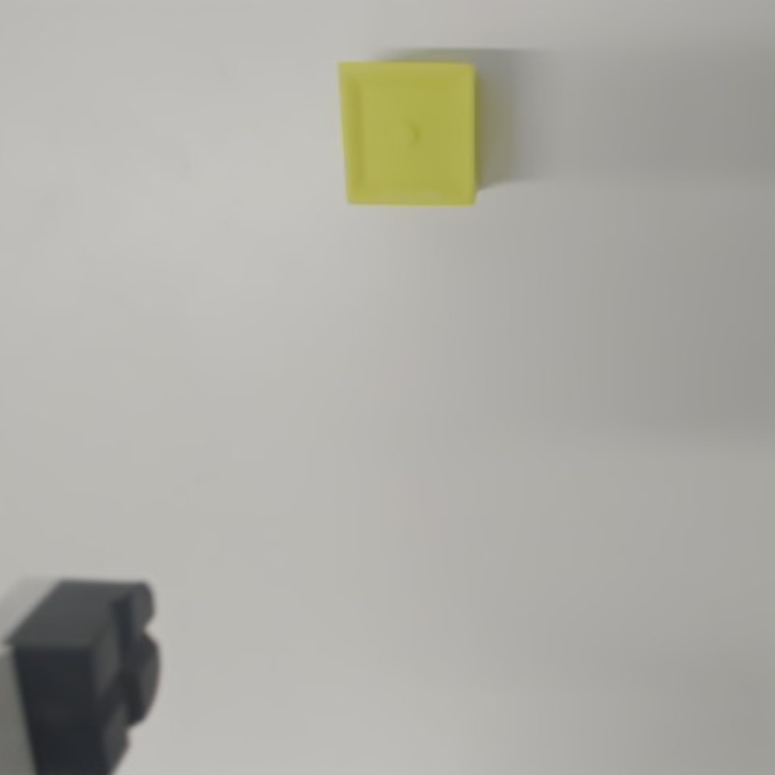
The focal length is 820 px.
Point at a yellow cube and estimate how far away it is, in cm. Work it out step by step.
Pixel: (409, 112)
Edges: (344, 134), (475, 134)
Size in the image = 475 - 344 = 131 px
Real size ≈ 5.3 cm
Depth = focal length · real size / size in the image = 820 · 5.3 / 131 = 33.2 cm
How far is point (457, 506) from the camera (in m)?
0.448
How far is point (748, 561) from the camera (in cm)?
45.4
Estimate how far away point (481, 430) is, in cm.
43.3
